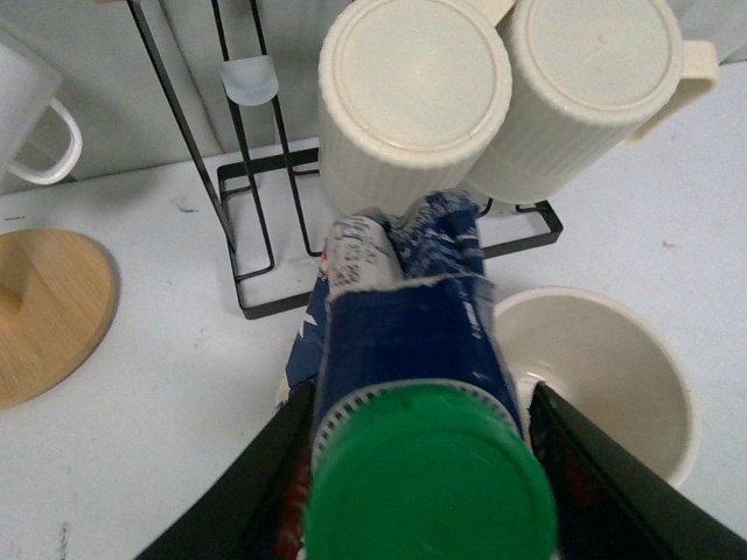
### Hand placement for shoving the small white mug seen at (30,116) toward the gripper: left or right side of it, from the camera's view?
left

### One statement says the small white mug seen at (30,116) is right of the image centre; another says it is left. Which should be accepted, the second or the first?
the second

